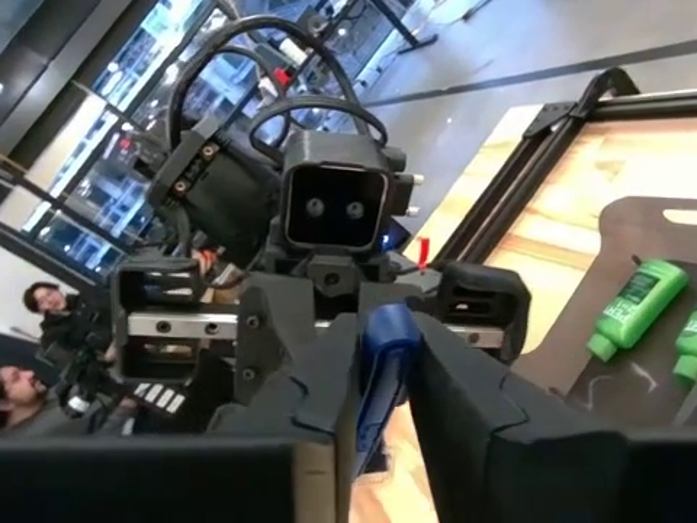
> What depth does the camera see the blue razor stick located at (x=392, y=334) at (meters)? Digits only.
0.091
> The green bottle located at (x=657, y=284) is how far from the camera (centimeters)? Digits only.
39.0
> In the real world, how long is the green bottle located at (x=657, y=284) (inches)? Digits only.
3.9
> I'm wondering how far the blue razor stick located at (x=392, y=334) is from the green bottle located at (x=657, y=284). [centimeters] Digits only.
38.8
